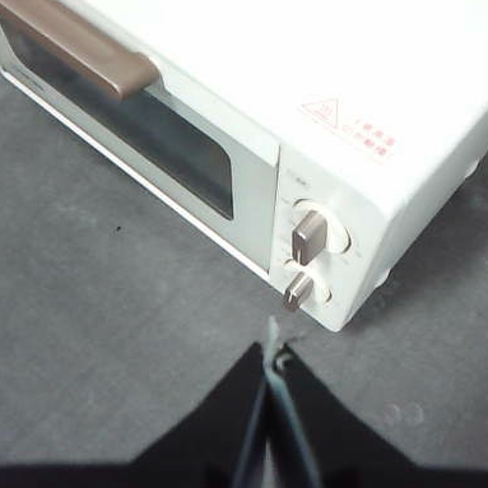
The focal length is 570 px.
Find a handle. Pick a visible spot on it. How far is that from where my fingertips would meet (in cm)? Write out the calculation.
Where the fingertips would meet: pixel (270, 356), depth: about 13.4 cm
Handle: pixel (51, 24), depth: about 30.0 cm
Forward = object depth - fingertip depth = 30.0 - 13.4 = 16.6 cm
Right of the fingertips: about -11.4 cm
Down from the fingertips: about -14.0 cm
Straight-line distance = sqrt(forward^2 + right^2 + down^2) = sqrt(16.6^2 + (-11.4)^2 + (-14.0)^2) = 24.5 cm
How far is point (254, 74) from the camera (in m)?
0.277
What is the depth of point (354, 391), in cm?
41.6
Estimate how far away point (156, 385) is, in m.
0.410
